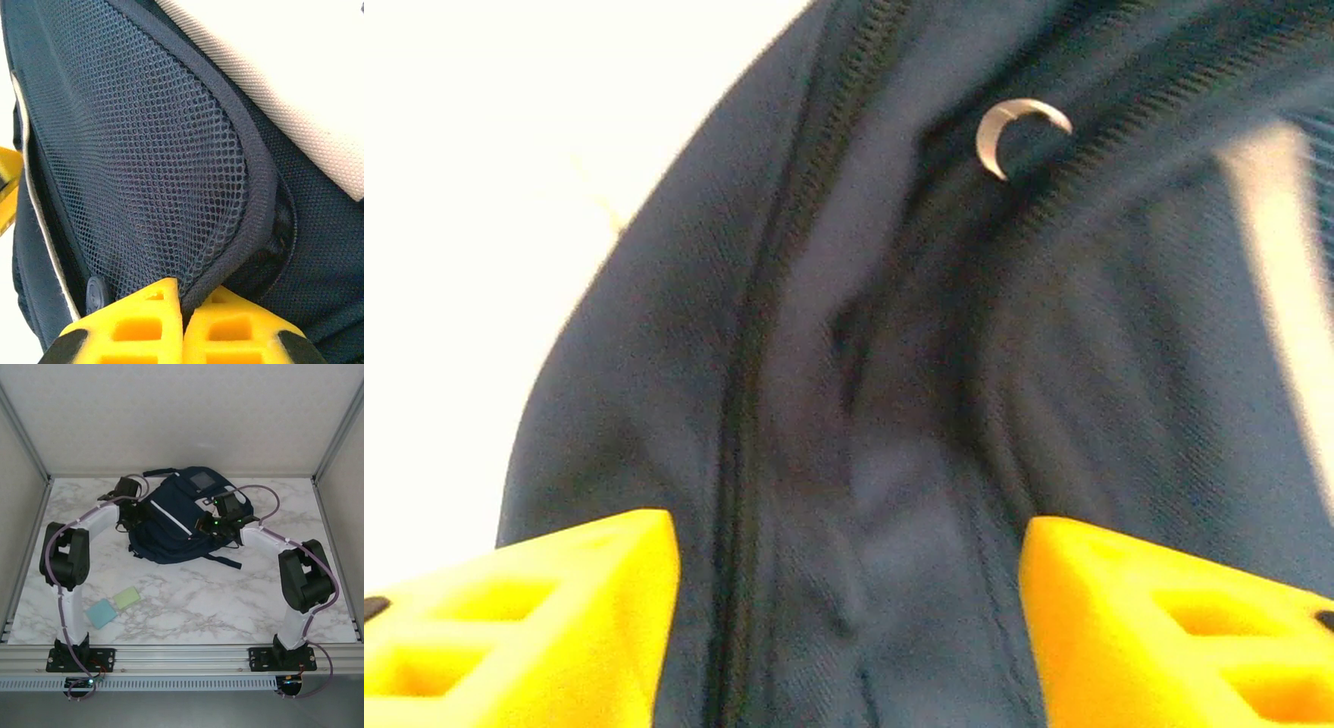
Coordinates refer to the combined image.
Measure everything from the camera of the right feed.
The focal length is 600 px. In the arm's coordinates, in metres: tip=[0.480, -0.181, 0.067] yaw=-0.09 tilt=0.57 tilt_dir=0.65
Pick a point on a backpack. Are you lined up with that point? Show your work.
Backpack: at (865, 379)
Where the gripper would land: (773, 505)
Gap right in the image ≈ 0.022 m
Gap up in the image ≈ 0.027 m
Image right, in the arm's axes = (cos(yaw), sin(yaw)) = (cos(-0.09), sin(-0.09)) = (0.996, -0.090)
Image up, in the arm's axes = (-sin(yaw), cos(yaw)) = (0.090, 0.996)
Move = gap right * image right + gap up * image up = 0.022 * (0.996, -0.090) + 0.027 * (0.090, 0.996) = (0.024, 0.025) m
New position = tip + move = (0.480, -0.181) + (0.024, 0.025) = (0.504, -0.156) m
Length of the move = sqrt(0.024^2 + 0.025^2) = 0.035 m
Lined up (within 0.02 m)? 0.035 >= 0.02, so no
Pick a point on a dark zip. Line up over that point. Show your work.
Dark zip: at (755, 349)
Where the gripper would land: (773, 505)
Gap right in the image ≈ -0.004 m
Gap up in the image ≈ 0.035 m
Image right, in the arm's axes = (cos(yaw), sin(yaw)) = (cos(-0.09), sin(-0.09)) = (0.996, -0.090)
Image up, in the arm's axes = (-sin(yaw), cos(yaw)) = (0.090, 0.996)
Move = gap right * image right + gap up * image up = -0.004 * (0.996, -0.090) + 0.035 * (0.090, 0.996) = (-0.001, 0.035) m
New position = tip + move = (0.480, -0.181) + (-0.001, 0.035) = (0.479, -0.146) m
Length of the move = sqrt((-0.001)^2 + 0.035^2) = 0.035 m
Lined up before moving (within 0.02 m)? 0.035 >= 0.02, so no
